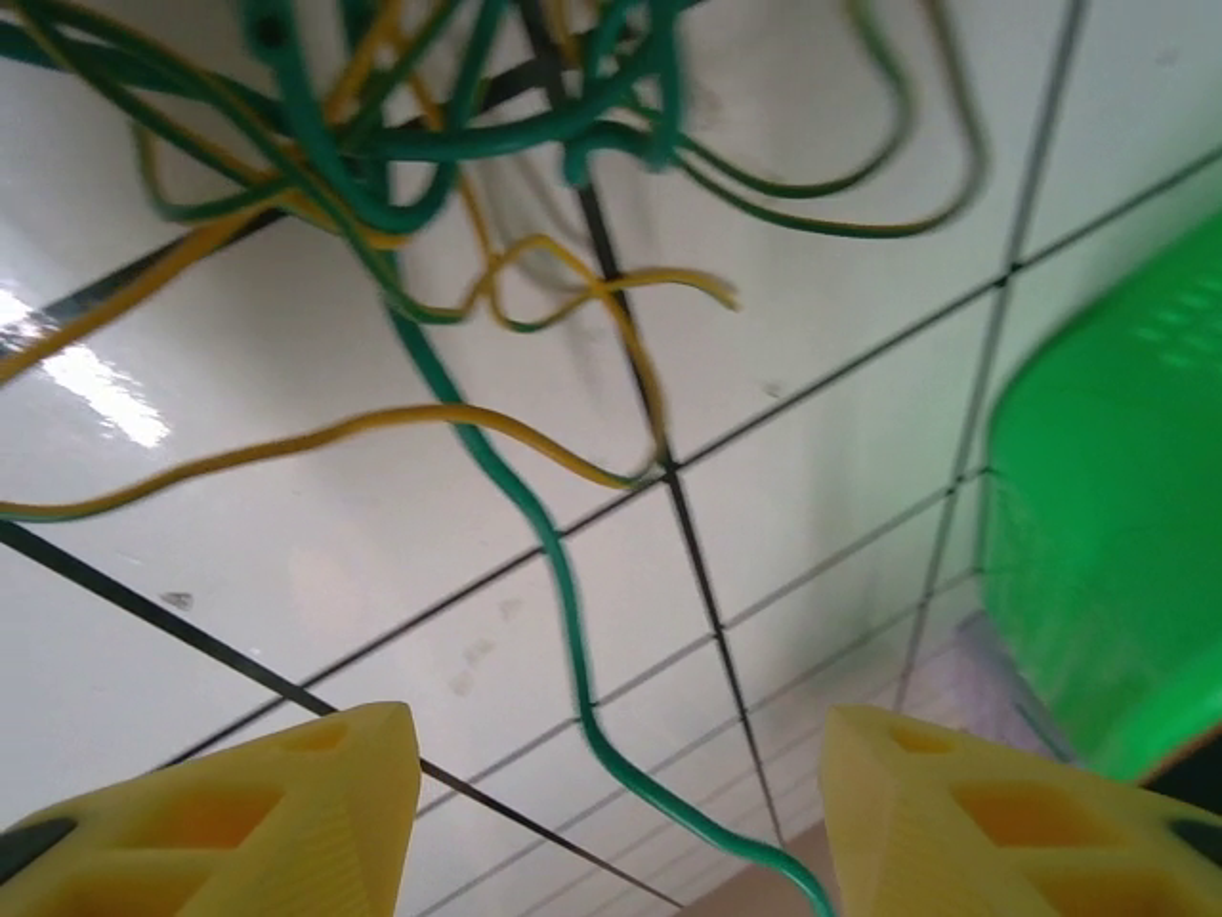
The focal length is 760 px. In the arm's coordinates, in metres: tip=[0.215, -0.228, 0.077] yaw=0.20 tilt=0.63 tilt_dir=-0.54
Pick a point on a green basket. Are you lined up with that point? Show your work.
Green basket: pixel (1100, 549)
Going straight down, the gripper lands at: (436, 403)
Gap right in the picture ≈ 0.153 m
Gap up in the picture ≈ -0.077 m
Picture right, in the arm's axes = (cos(yaw), sin(yaw)) = (cos(0.20), sin(0.20)) = (0.980, 0.199)
Picture up, in the arm's axes = (-sin(yaw), cos(yaw)) = (-0.199, 0.980)
Move = gap right × picture right + gap up × picture up = 0.153 × (0.980, 0.199) + (-0.077) × (-0.199, 0.980) = (0.165, -0.045) m
Target = tip + move = (0.215, -0.228) + (0.165, -0.045) = (0.380, -0.273) m
Distance to move = √(0.165² + (-0.045)²) = 0.171 m
Lined up (within 0.02 m)? 0.171 ≥ 0.02, so no
